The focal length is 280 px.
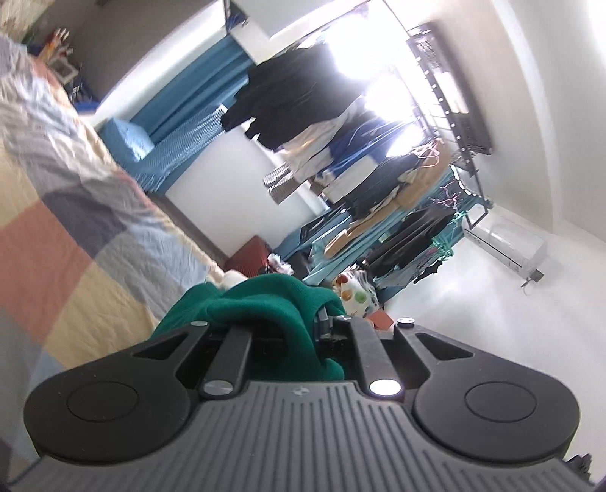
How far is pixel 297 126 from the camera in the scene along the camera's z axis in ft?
4.16

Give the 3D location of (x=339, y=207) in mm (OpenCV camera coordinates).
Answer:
(206, -174, 1580)

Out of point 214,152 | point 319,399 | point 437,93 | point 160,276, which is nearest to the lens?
point 319,399

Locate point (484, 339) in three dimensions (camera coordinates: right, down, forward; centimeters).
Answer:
(122.4, 67.7, 153.4)

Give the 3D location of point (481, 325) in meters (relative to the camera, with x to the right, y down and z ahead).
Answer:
(1.243, 0.604, 1.625)

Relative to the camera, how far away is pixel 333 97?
1.21m

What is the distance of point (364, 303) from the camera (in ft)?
5.74

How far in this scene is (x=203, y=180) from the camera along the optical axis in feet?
6.87

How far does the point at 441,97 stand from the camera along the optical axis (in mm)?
1534

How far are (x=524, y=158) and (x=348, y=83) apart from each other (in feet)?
4.95

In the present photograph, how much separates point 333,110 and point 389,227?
73.6 centimetres

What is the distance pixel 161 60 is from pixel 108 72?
324 mm

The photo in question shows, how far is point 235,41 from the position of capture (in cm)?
165.3

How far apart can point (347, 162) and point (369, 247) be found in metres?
0.53

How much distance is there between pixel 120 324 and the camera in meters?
0.38

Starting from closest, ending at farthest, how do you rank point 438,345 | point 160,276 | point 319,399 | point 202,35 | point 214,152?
point 319,399
point 438,345
point 160,276
point 202,35
point 214,152

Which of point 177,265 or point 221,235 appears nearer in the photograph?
point 177,265

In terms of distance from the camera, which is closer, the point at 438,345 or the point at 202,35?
the point at 438,345

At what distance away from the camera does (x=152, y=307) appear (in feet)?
1.58

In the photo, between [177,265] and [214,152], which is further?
[214,152]

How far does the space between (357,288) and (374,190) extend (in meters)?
0.67

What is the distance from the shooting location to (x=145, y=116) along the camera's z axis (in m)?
1.65

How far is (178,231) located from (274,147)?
0.76 metres
